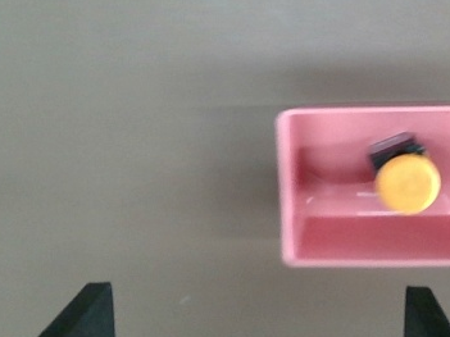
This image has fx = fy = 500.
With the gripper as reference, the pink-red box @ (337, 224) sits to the right.
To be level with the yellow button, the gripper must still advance 150mm.
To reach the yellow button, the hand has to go right.
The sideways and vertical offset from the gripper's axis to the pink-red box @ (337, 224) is 45mm right and 51mm down.
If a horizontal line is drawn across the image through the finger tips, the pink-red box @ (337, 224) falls above it.
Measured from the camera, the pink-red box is 395mm away.
